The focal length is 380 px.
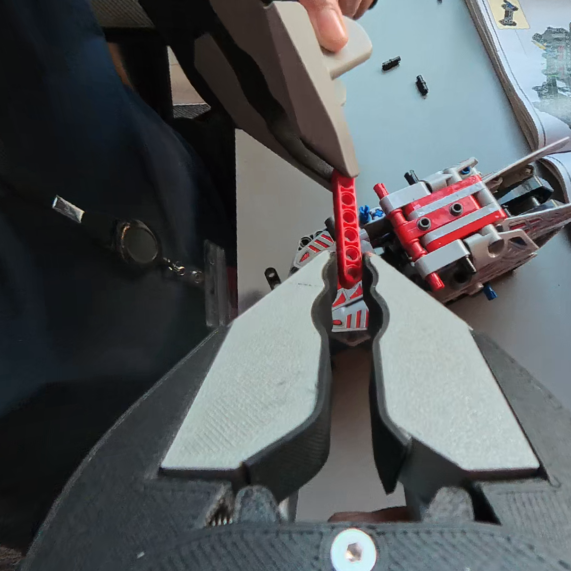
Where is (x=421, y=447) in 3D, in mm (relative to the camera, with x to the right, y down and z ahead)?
(25, 29, 64)

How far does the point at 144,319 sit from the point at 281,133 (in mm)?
152

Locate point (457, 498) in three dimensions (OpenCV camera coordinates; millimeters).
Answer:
(27, 33, 54)

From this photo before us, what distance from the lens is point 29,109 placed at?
0.717 feet

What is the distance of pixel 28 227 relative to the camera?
210 mm

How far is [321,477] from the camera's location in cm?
20.8

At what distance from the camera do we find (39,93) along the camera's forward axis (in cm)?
22.5

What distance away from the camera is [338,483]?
206 mm

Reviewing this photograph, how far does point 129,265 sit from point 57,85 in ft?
0.336

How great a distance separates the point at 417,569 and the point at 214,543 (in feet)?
0.087

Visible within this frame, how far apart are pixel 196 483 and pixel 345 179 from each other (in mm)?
124

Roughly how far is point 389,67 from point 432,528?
1.121 ft

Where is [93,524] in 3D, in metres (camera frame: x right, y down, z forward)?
(-0.027, 0.035, 0.062)

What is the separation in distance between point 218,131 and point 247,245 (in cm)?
24.1

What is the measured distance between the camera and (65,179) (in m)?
0.228

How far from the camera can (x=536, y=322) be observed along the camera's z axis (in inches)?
8.74

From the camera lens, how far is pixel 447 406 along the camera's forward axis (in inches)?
2.76

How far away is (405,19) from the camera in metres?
0.328
